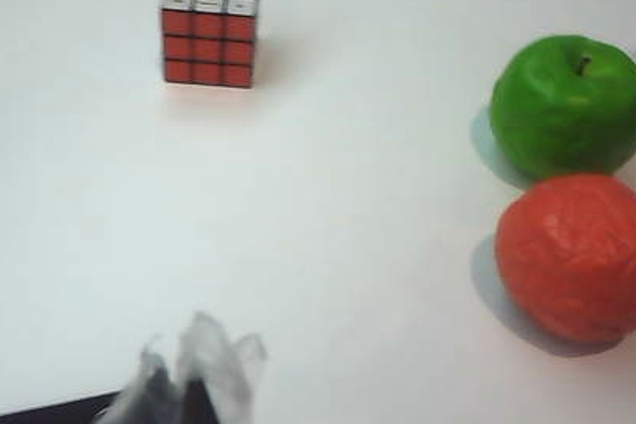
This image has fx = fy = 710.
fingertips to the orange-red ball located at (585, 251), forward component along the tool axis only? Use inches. 6.5 in
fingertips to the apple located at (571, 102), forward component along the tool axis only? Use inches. 9.8 in
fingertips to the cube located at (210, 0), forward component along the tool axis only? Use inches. 13.3 in
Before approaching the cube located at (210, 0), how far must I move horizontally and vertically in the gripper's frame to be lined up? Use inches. left by 0.5 in, then down by 2.6 in
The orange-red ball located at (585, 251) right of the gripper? yes
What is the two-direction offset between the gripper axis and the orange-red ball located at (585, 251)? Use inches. right by 5.8 in, then down by 4.3 in
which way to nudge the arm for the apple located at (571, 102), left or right right
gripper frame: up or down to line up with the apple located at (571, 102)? down
